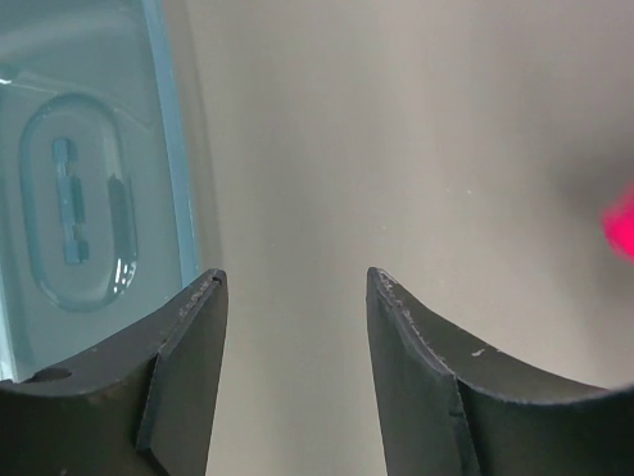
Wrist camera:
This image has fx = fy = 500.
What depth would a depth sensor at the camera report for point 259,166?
Approximately 38.2 cm
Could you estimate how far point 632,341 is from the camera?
Approximately 34.9 cm
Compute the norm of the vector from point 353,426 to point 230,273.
Approximately 14.5 cm
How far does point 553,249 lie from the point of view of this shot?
Approximately 35.4 cm
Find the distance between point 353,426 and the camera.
Approximately 37.4 cm
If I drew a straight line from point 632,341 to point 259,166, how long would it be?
Approximately 28.7 cm
